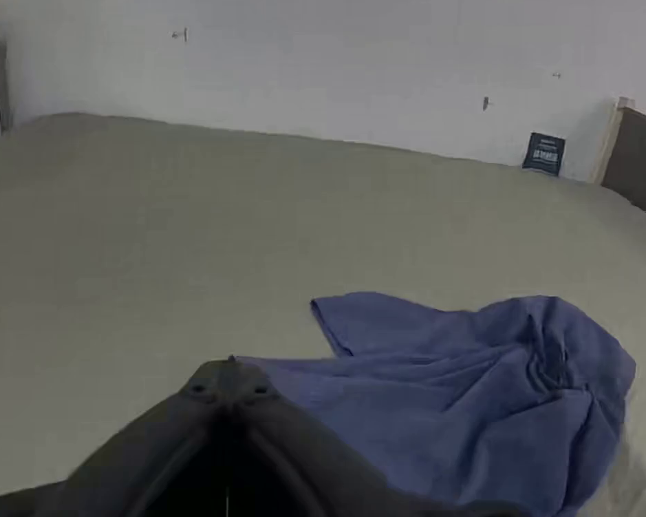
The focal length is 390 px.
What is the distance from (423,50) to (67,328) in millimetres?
1132

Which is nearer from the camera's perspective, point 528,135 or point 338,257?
point 338,257

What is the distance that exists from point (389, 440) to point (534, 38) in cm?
128.1

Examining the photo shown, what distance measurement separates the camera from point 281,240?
59.1 cm

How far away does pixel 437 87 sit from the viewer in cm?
110.7

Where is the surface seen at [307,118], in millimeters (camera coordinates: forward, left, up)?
(1114, 38, 416)

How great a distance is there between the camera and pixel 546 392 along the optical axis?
38.7cm

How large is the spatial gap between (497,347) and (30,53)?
140.5 cm

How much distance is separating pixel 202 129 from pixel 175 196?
0.454 m

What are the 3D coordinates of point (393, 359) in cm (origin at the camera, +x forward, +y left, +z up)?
(41.8, -7.8, -11.0)

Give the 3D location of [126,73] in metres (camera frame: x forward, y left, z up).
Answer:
(0.962, 0.572, 0.550)

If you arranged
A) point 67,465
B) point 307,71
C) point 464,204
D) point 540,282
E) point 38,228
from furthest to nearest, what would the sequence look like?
point 307,71
point 464,204
point 540,282
point 38,228
point 67,465

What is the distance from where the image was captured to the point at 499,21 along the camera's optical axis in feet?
3.294

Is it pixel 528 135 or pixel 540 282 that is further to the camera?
pixel 528 135

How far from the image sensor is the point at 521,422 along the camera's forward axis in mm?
359

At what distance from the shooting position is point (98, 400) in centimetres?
30.8

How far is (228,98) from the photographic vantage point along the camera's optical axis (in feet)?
3.448

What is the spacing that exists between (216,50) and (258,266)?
2.524 ft

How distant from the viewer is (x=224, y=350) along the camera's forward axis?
398 mm

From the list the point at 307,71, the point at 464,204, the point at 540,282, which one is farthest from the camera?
the point at 307,71

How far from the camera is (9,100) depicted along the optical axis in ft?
3.051

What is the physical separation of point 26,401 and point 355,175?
771 millimetres

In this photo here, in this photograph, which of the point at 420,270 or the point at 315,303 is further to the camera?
the point at 420,270
